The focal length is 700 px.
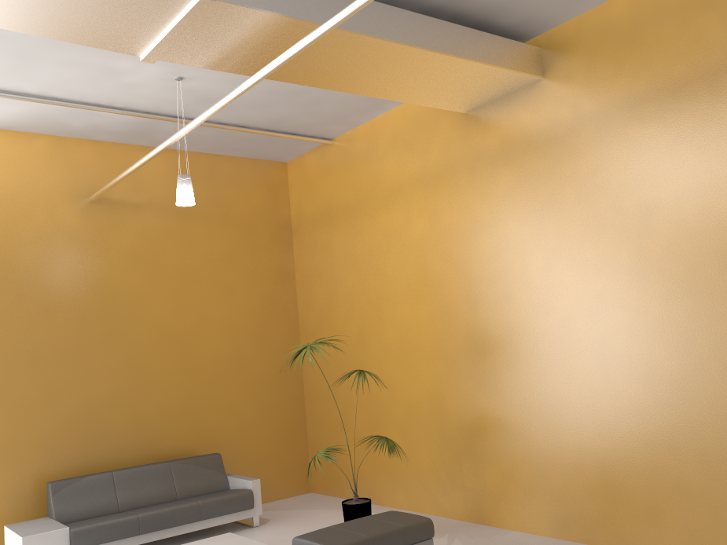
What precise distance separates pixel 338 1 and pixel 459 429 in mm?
4315

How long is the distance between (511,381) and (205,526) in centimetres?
347

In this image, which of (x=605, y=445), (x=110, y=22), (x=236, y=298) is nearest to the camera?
(x=110, y=22)

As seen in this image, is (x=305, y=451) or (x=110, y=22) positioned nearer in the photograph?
(x=110, y=22)

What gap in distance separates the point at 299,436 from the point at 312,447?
220 mm

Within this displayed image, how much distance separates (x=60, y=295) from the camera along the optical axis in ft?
25.1

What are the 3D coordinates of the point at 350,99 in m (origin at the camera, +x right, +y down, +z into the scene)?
(-0.14, -1.88, 7.53)

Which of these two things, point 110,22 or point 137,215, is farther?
point 137,215

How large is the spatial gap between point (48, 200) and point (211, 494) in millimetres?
3700

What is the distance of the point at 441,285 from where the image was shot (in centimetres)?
733

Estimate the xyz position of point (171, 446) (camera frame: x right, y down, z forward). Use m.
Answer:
(-2.24, 2.03, 8.18)

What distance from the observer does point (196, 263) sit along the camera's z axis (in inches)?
342

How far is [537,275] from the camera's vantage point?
6.35 m

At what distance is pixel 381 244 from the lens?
8.11 meters

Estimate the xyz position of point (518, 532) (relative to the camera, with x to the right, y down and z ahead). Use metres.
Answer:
(1.43, 2.41, 6.49)

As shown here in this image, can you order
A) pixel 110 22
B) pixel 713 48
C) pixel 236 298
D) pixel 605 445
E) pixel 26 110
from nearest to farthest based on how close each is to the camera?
pixel 110 22, pixel 713 48, pixel 605 445, pixel 26 110, pixel 236 298

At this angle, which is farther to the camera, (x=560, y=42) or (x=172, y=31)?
(x=560, y=42)

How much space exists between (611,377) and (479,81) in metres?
2.79

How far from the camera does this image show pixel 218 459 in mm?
8102

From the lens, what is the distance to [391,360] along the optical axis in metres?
7.97

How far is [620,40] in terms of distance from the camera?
224 inches

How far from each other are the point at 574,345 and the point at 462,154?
7.43 ft

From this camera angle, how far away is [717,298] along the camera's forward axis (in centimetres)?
508
